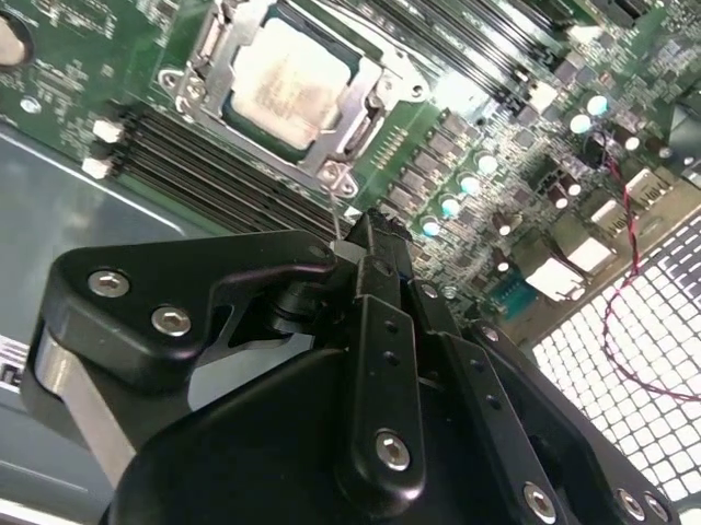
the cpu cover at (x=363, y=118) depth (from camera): 191 millimeters
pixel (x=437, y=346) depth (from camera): 100 millimeters
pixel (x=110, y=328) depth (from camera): 64 millimeters
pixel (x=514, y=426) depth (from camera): 79 millimeters
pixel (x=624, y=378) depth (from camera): 167 millimeters
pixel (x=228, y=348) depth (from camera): 96 millimeters
